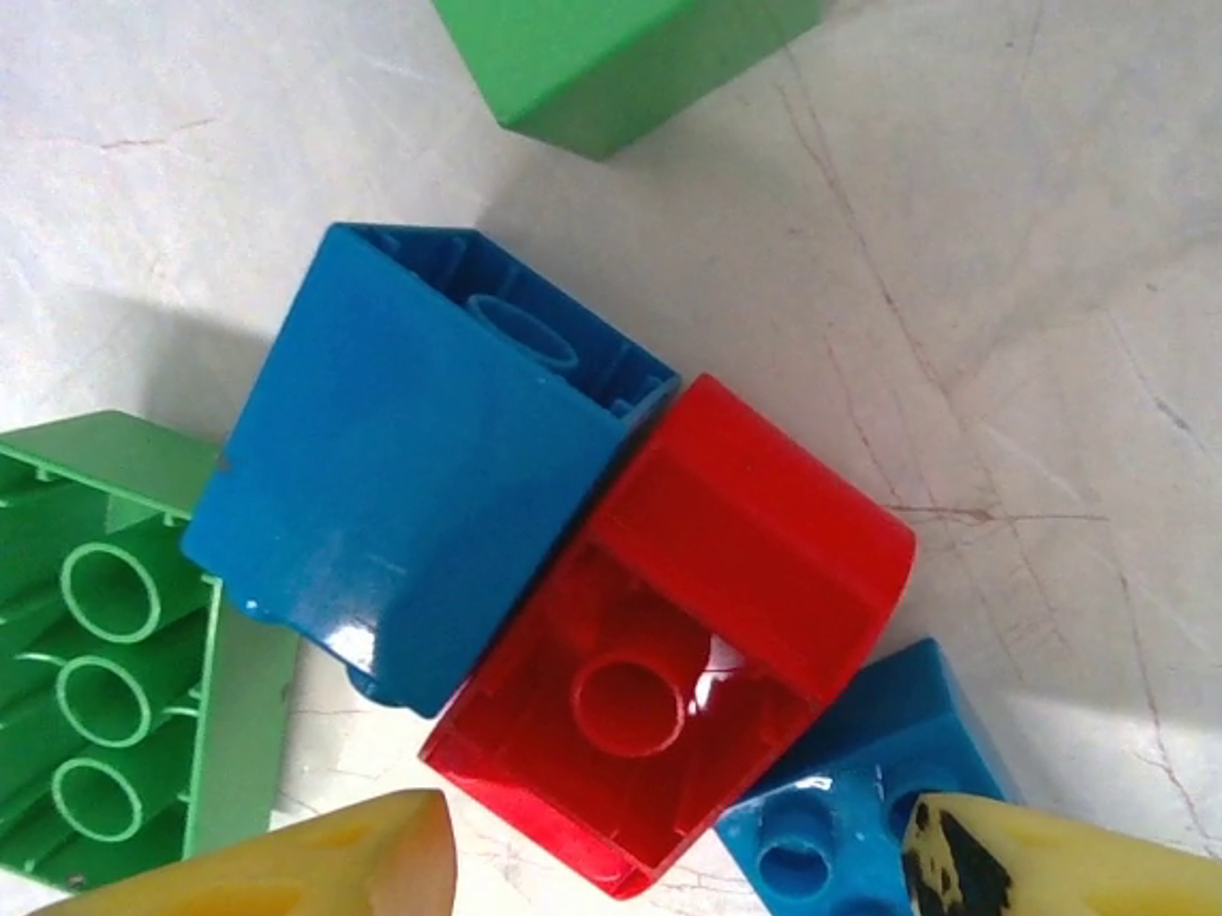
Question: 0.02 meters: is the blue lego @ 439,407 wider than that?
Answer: Yes.

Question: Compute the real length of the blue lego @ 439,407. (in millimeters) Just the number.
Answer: 47

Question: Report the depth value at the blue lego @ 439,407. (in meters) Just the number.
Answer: 0.075

